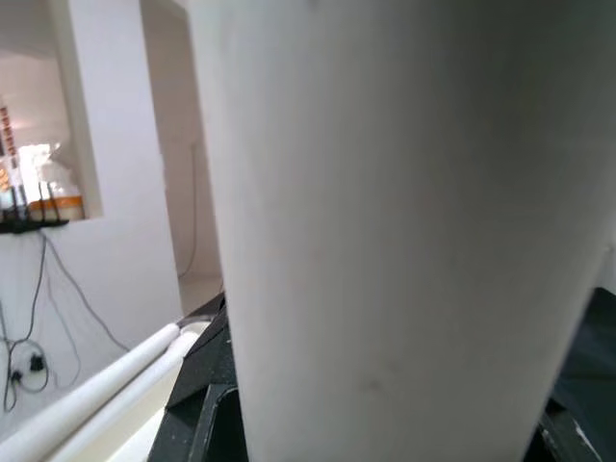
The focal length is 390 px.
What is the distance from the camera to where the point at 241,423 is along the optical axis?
0.064 m

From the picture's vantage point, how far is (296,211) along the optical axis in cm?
4.9

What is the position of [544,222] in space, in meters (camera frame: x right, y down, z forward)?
(0.029, -0.001, 0.047)

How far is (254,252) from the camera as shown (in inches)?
2.13

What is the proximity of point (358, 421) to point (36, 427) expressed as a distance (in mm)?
453

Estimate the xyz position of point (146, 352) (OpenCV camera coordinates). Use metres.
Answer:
(-0.224, 0.174, 0.538)

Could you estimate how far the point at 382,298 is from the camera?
5.0 centimetres

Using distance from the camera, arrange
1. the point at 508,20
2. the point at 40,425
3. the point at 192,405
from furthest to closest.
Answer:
the point at 40,425 → the point at 192,405 → the point at 508,20

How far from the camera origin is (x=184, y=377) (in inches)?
2.70

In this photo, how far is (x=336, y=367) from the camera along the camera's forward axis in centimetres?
5.5

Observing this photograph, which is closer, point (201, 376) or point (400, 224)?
point (400, 224)

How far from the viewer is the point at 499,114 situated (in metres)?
0.043

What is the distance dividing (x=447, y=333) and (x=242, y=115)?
0.127ft

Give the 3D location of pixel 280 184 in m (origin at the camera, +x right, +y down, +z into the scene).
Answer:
(-0.004, -0.005, 0.049)

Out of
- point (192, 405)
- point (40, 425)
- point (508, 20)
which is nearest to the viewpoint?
point (508, 20)

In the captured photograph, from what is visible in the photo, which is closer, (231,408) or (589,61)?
(589,61)

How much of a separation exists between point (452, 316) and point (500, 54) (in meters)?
0.031

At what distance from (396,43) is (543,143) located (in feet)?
0.066

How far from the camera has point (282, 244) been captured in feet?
0.168

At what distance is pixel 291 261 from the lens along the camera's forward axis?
0.052 metres

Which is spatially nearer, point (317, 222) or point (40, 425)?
point (317, 222)

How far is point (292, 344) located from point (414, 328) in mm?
17
